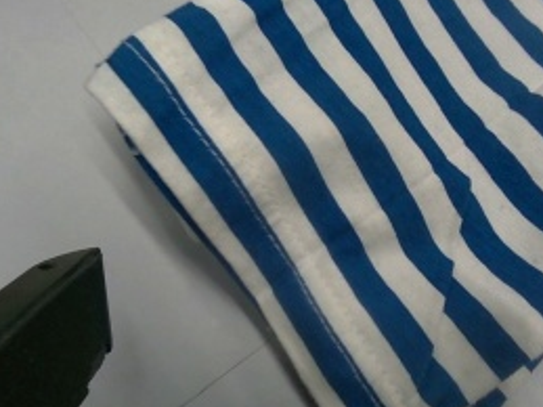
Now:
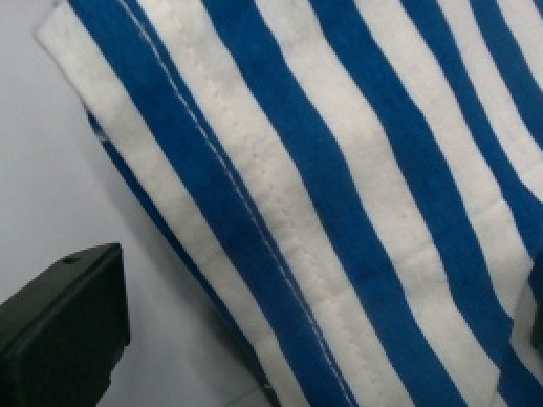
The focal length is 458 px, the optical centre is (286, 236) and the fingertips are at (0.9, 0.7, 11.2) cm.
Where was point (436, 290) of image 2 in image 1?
[388, 243]
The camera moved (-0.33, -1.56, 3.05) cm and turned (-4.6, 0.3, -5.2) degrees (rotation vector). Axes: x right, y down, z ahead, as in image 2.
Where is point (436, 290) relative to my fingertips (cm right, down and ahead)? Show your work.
Same point in image 1: (388, 243)
Lens distortion: small
Corrected for the turn = (388, 243) rotated by (4.6, -0.3, 5.2) degrees = (386, 215)
Parallax in y = 215 - 290 = -75 px
Pixels from centre = 215 - 236 = -21 px
Depth = (focal length * move down - pixels from centre * move ahead) / parallax = (458 * (-1.56) - (-21) * 3.05) / (-75) = (-714.48 - (-64.05)) / (-75) = -650.43 / (-75) = 8.7 cm
Right of the camera = (x - centre x) * depth / focal length = (436 - 286) * 8.7 / 458 = 2.8 cm
Down from the camera = (y - centre y) * depth / focal length = (290 - 236) * 8.7 / 458 = 1.0 cm
From the fingertips = (right, down, depth) - fingertips = (2.8, 1.0, 8.7) - (0.9, 0.7, 11.2) = (1.9, 0.3, -2.5) cm
Between the fingers? maybe
